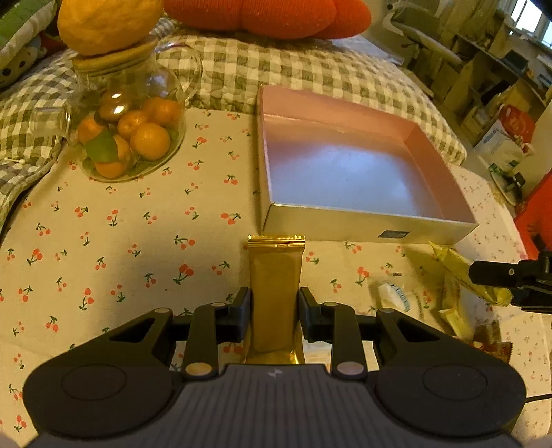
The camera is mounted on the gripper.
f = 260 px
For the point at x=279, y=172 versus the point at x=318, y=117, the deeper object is the point at x=318, y=117.
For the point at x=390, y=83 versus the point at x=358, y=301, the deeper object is the point at x=390, y=83.
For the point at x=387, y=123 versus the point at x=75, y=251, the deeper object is the point at x=387, y=123.
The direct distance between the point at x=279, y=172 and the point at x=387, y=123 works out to 208 millimeters.
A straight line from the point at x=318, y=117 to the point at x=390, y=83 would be 163 millimeters long.
